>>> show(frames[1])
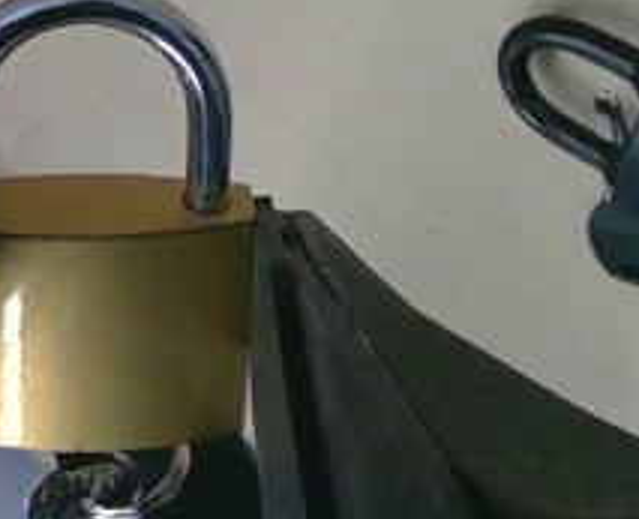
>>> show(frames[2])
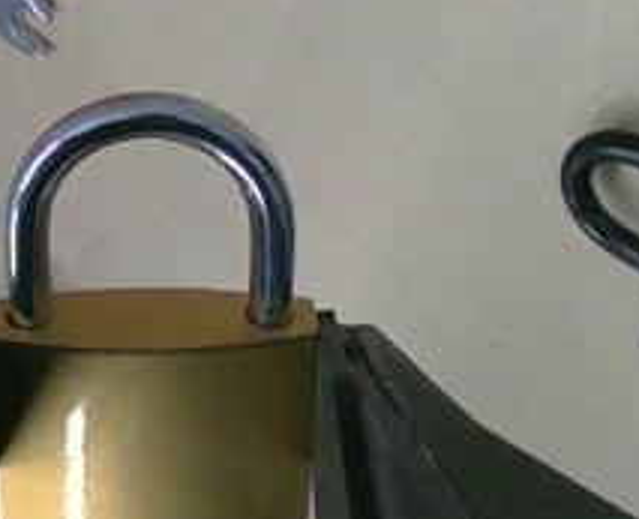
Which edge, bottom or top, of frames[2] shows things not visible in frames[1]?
top
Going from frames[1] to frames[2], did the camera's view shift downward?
no
